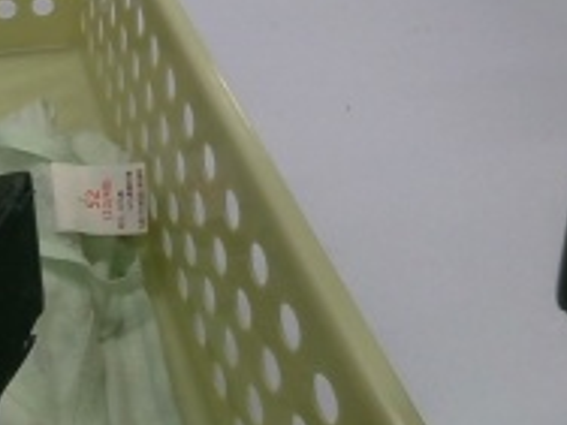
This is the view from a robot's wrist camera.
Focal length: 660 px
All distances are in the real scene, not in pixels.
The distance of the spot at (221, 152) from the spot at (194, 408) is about 7.6 cm.
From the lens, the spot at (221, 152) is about 14.3 cm away.
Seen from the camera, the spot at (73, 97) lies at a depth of 25.5 cm.
